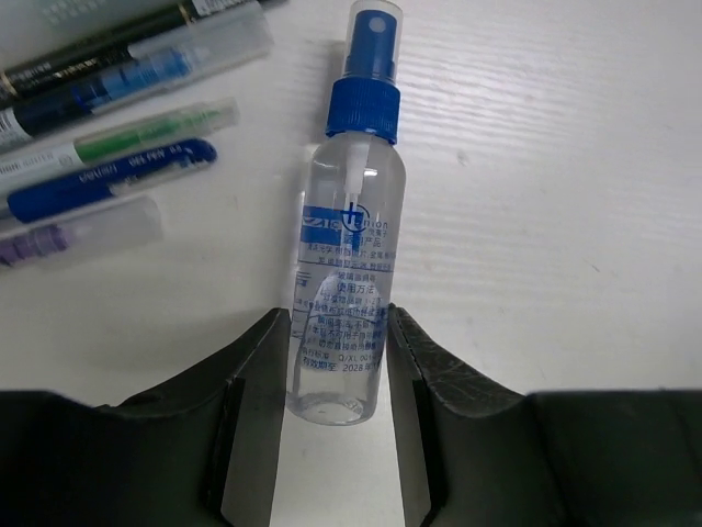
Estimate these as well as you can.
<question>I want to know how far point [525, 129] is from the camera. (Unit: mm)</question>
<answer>Approximately 170 mm</answer>
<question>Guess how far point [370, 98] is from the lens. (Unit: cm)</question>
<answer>Approximately 12.7 cm</answer>
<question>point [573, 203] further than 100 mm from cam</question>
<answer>Yes</answer>
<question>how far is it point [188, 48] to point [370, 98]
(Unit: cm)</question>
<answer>Approximately 6.2 cm</answer>
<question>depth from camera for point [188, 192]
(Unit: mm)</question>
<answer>Approximately 151 mm</answer>
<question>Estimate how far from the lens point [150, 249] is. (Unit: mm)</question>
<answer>Approximately 152 mm</answer>
